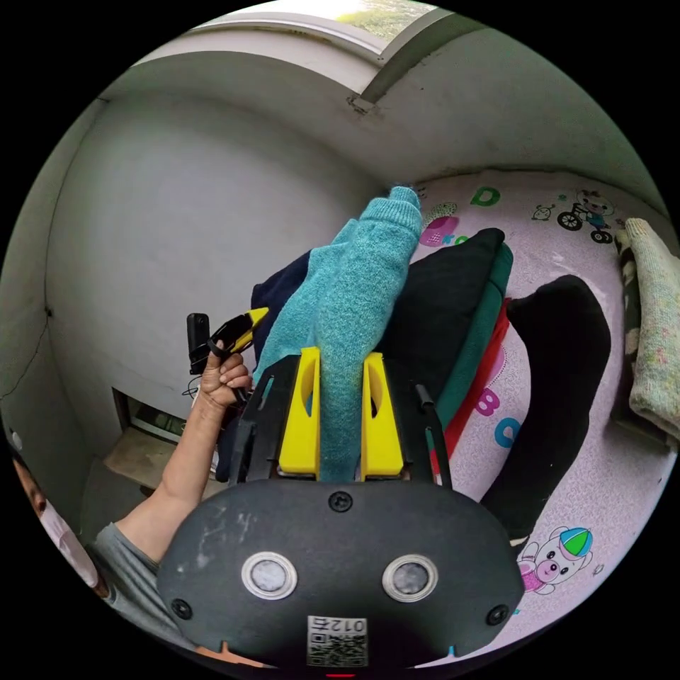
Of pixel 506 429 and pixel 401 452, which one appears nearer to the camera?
pixel 401 452

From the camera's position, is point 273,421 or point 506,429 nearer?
point 273,421

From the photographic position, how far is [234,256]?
105.3 cm

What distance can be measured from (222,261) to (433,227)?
1170 mm

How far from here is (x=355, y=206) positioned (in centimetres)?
107.9

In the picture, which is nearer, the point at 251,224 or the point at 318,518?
the point at 318,518

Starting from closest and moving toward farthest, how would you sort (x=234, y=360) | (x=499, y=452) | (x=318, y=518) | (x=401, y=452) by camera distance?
(x=318, y=518), (x=401, y=452), (x=499, y=452), (x=234, y=360)

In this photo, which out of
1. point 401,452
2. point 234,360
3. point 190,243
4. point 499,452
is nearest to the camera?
point 401,452

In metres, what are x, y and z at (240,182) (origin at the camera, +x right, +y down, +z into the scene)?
(-0.590, -0.954, 0.824)

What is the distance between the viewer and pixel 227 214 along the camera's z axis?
908mm

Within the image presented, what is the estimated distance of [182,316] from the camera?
3.714 feet

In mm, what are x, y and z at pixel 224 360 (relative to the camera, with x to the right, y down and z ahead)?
(-210, 24, 320)

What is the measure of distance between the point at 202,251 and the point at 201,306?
0.37 meters

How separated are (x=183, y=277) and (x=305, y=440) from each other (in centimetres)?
148.2

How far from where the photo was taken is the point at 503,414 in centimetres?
24.4

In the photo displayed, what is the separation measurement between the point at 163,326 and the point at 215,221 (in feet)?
2.78

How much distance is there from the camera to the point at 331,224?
1.12 meters

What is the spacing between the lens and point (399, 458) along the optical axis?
2.46 inches

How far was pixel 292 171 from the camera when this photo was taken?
0.87 meters

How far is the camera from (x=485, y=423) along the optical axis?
0.26 meters

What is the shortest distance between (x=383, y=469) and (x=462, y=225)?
2.261 ft

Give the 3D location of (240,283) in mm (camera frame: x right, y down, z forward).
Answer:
(-659, -411, 1151)

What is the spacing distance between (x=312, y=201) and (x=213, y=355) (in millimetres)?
1137
